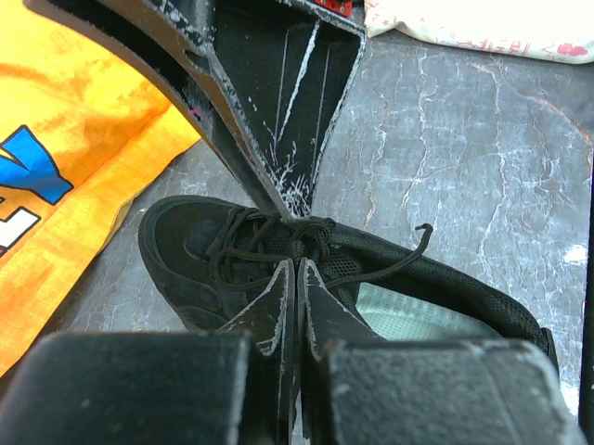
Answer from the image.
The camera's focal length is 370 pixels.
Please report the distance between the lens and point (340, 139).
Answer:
14.2 in.
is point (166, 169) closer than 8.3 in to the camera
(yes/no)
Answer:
No.
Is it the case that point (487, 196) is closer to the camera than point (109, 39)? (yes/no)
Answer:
No.
